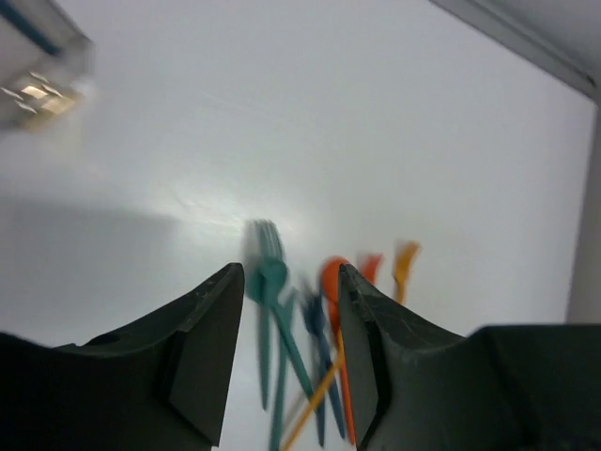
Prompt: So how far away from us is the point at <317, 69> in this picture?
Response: 33.9 cm

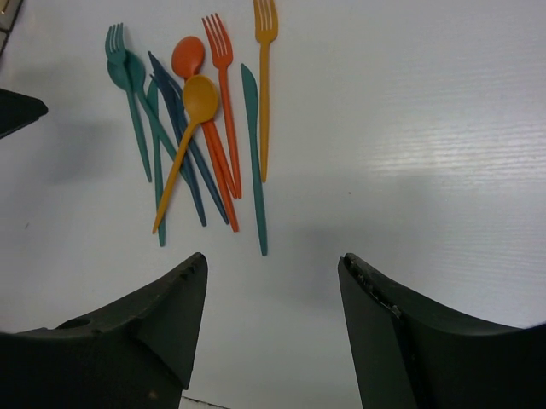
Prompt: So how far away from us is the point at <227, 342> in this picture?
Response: 35.9 cm

